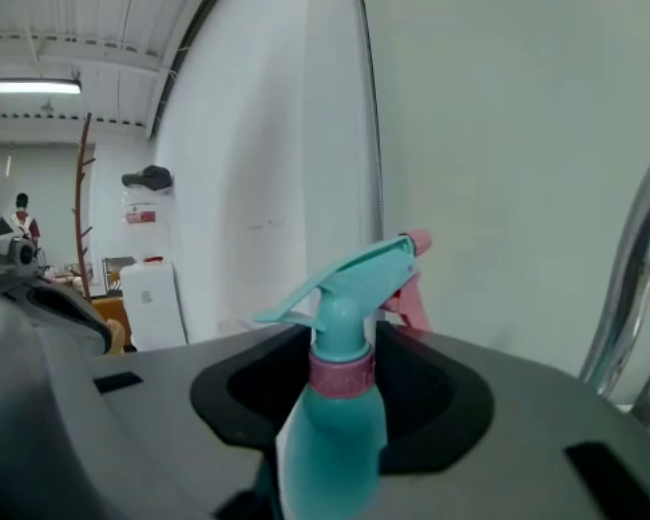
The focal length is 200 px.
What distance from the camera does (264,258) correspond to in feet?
1.05

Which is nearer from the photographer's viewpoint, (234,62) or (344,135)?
(344,135)

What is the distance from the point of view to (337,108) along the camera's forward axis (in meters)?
0.26

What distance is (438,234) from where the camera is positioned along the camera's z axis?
280 millimetres

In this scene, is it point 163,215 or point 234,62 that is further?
point 163,215

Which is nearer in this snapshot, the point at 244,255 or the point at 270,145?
the point at 270,145

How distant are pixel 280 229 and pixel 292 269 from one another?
0.193 feet

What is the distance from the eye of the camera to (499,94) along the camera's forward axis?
0.17m

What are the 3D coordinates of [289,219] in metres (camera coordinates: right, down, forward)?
(-0.048, -0.053, 0.265)

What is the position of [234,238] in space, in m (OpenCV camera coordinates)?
(-0.181, -0.039, 0.391)

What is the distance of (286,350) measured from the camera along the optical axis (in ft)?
0.27

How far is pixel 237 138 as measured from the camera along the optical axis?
1.150ft

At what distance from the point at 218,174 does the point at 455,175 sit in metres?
0.49

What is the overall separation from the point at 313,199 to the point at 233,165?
0.776ft

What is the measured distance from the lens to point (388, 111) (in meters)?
0.29

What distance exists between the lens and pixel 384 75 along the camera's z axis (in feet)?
0.90

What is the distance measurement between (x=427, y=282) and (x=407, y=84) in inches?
13.76

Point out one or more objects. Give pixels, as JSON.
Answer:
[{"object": "bottle", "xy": [331, 441]}]
